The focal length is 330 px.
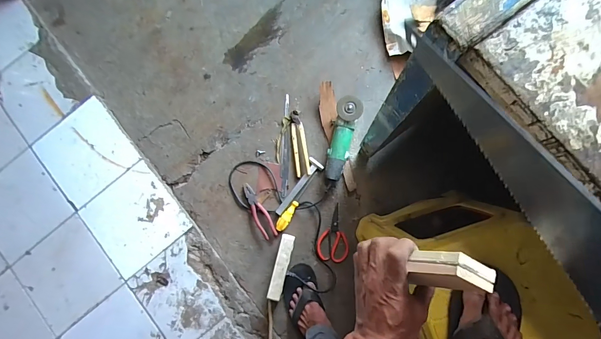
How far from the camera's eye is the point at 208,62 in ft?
3.672

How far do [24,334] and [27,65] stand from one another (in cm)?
94.7

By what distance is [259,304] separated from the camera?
1.046m

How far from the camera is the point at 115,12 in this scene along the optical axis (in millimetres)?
1217

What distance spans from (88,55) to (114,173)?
468mm

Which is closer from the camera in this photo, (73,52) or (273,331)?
(273,331)

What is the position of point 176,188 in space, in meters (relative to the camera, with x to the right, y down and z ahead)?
(-0.421, 0.063, 1.110)

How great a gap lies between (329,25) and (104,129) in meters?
0.861

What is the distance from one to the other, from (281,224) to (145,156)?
52.9 cm

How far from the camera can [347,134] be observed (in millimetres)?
1015

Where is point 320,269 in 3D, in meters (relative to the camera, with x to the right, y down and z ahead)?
(0.062, 0.321, 1.043)

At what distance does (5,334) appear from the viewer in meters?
1.041

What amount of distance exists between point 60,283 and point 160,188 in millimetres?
436

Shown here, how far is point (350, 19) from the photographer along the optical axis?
1.096 m

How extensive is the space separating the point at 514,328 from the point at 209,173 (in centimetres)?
91.1

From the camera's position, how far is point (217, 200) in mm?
1099

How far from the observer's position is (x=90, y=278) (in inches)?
41.82

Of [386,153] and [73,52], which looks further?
[73,52]

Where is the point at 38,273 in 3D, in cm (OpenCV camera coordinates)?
(-87.5, 34.6, 109.0)

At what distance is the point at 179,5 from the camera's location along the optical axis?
3.791 ft
